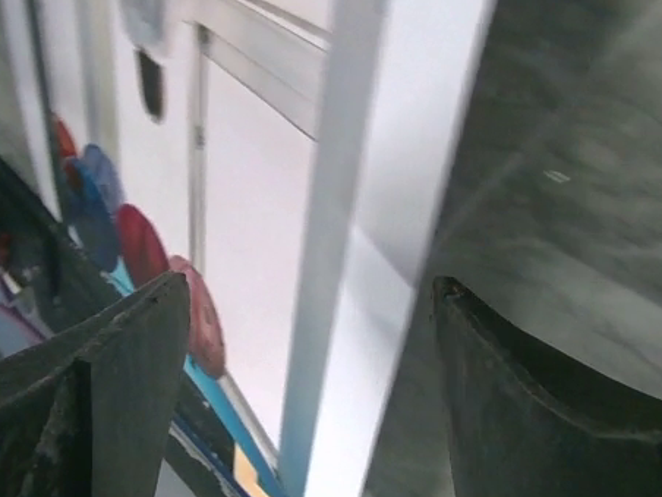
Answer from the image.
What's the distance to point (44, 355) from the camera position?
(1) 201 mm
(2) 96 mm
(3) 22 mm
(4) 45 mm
(2)
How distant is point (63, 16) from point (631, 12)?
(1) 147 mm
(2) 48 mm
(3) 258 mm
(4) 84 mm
(3)
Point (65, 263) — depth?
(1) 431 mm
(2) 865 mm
(1)
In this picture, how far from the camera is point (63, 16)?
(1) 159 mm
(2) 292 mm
(2)
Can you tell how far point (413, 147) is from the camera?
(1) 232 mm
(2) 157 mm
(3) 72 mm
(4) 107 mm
(2)
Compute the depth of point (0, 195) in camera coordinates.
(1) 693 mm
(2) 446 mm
(2)
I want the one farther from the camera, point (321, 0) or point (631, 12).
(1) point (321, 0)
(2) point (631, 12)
(1)
